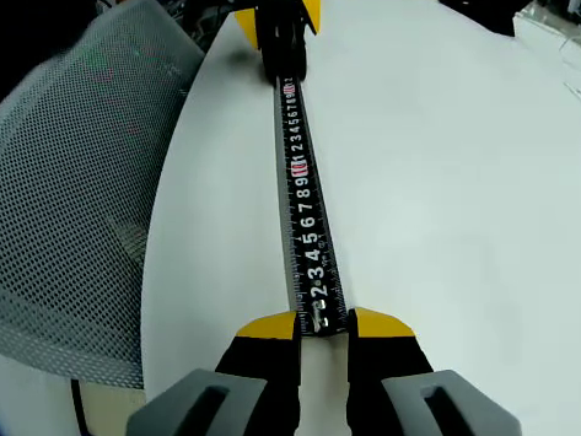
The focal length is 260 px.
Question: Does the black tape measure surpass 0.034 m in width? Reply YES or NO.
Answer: NO

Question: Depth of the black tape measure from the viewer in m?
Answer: 0.12 m

